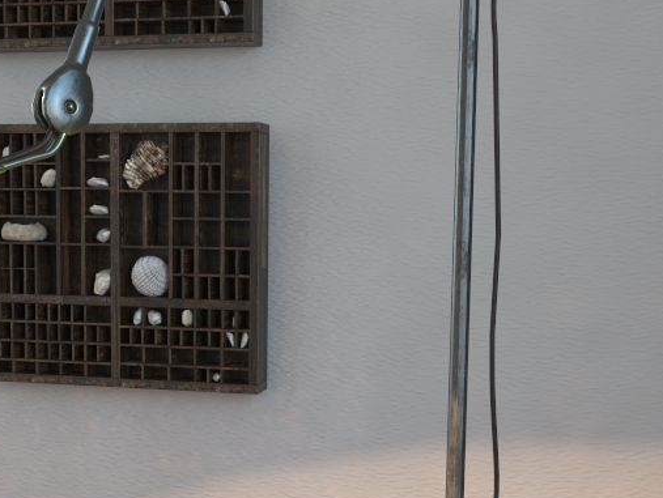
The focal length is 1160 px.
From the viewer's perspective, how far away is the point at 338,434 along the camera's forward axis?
1.80 metres

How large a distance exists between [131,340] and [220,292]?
166mm

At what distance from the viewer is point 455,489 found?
3.20ft

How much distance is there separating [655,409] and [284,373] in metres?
0.56

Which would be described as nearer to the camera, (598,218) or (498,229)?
(498,229)

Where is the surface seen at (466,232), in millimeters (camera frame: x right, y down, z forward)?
(112, -14, 978)

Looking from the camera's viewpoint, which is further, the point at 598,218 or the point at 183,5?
the point at 183,5

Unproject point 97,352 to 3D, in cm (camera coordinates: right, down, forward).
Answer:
(-37, 16, 182)

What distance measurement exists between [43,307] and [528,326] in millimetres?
768

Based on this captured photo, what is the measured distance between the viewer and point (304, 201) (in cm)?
182

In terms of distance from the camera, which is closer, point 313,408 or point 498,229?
point 498,229

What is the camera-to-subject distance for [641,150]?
1716mm

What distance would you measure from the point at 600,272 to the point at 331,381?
0.44 m

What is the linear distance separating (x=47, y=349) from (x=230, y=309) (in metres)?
0.33

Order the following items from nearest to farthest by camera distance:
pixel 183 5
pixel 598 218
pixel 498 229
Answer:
pixel 498 229
pixel 598 218
pixel 183 5

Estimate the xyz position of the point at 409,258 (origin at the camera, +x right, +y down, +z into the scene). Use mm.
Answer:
(119, 15, 1780)

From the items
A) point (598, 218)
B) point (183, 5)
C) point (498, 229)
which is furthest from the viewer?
point (183, 5)

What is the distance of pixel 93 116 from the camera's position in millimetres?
1887

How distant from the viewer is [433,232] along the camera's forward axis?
1.77 metres

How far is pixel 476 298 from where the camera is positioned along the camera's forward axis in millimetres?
1759

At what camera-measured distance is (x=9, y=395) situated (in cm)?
191

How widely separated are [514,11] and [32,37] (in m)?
0.75

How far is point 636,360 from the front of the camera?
1.71 m
